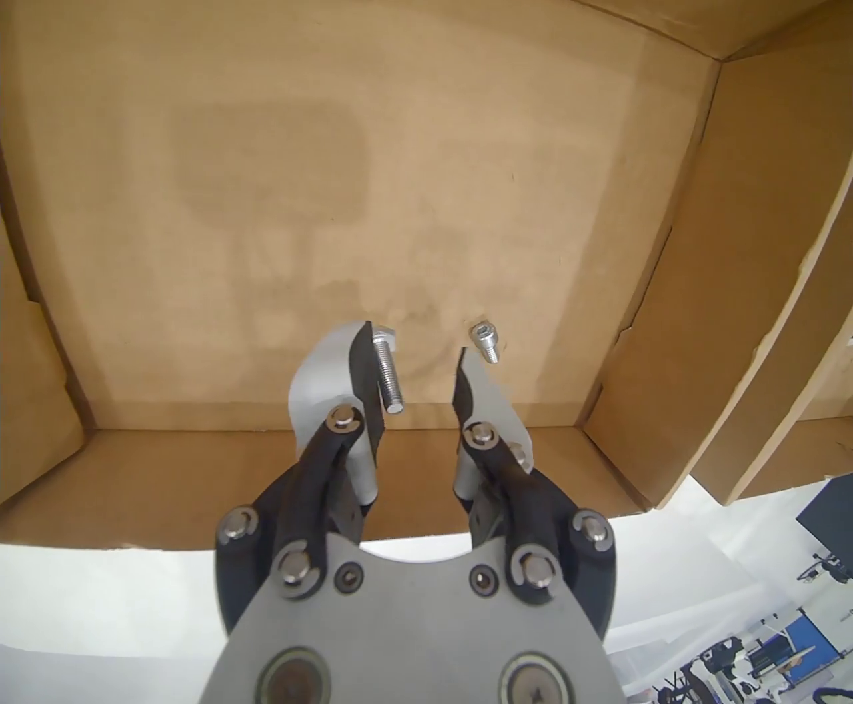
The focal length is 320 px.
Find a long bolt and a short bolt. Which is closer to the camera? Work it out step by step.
Long bolt: pixel (387, 373), depth ~ 12.7 cm
Short bolt: pixel (486, 342), depth ~ 16.0 cm
Depths: 12.7 < 16.0
Closer to the camera: long bolt
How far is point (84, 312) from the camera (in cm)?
13.0
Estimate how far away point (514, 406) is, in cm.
19.4
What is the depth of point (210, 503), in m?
0.137
